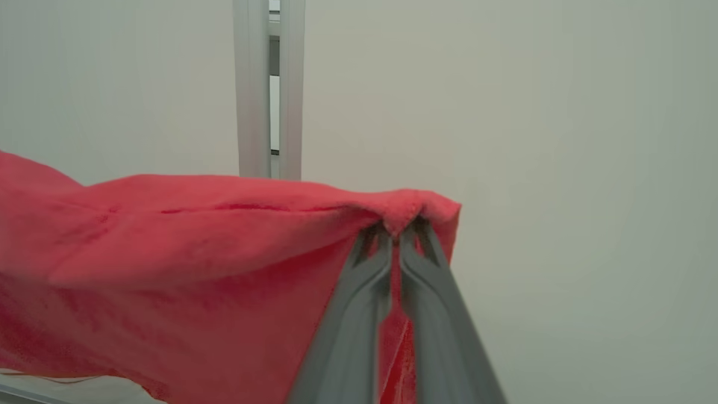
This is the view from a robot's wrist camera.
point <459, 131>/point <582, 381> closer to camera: point <459, 131>
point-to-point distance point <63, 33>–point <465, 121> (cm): 52.3
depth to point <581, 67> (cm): 39.2
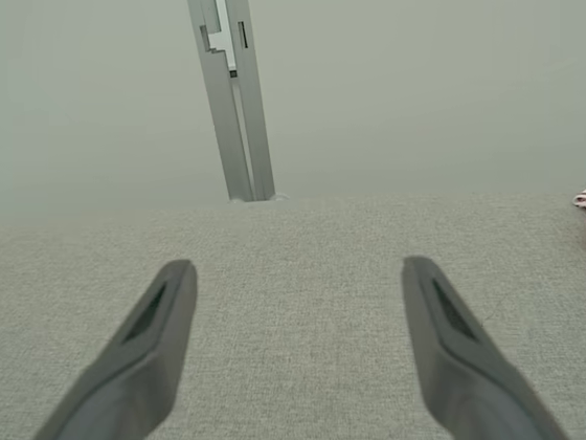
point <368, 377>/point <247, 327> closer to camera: point <368, 377>
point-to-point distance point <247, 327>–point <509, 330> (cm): 15.0
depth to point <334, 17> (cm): 69.8
